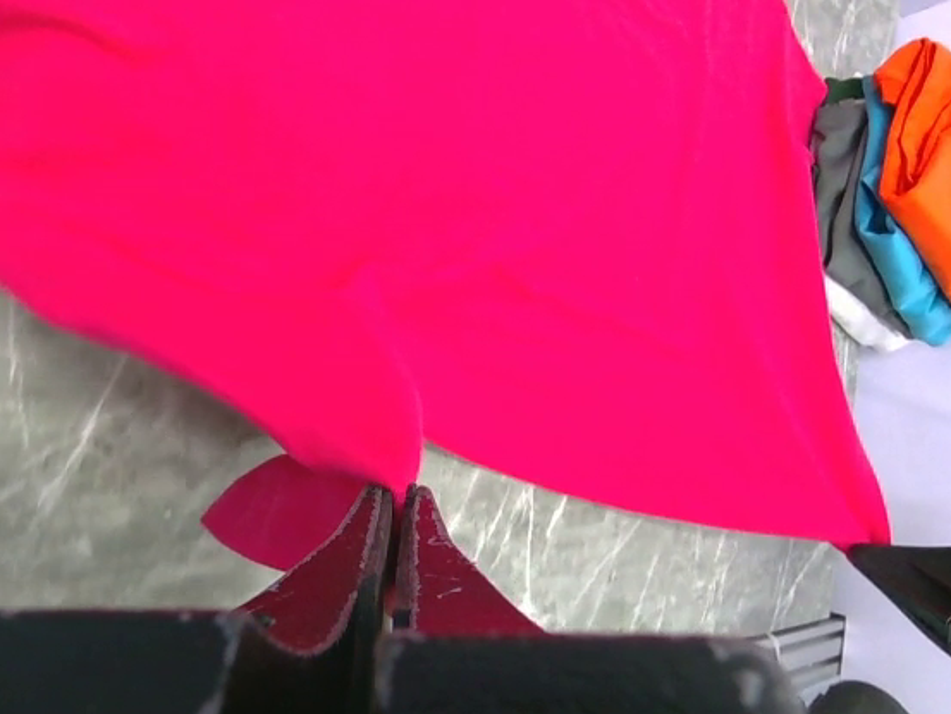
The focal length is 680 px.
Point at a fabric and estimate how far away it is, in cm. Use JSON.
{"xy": [932, 179], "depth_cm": 54.9}
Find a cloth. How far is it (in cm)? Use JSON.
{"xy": [840, 133], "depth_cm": 61.0}
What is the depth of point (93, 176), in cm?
24.8
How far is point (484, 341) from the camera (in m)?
0.373
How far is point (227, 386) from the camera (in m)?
0.260
